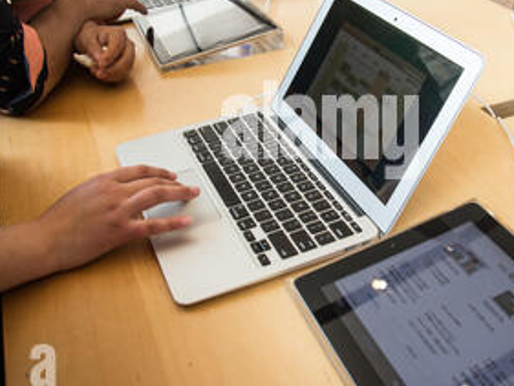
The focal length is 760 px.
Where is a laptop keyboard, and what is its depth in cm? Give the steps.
Pixel: (267, 189)
Edges: (203, 127), (328, 244)
Size in the image = √((328 - 203)² + (244 - 127)²) = 171 px
True size ≈ 13.9 cm
Distance from the camera = focal length × true size / size in the image = 760 × 13.9 / 171 = 61.8 cm
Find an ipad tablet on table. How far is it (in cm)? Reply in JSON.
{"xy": [474, 326], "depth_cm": 49.3}
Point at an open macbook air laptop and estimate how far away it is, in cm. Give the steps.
Pixel: (311, 150)
Edges: (165, 275), (447, 37)
Size in the image = √((447 - 165)² + (275 - 37)²) = 369 px
True size ≈ 29.6 cm
Distance from the camera = focal length × true size / size in the image = 760 × 29.6 / 369 = 61.0 cm
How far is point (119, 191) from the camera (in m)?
0.581
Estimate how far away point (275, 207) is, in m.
0.599
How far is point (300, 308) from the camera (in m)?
0.528
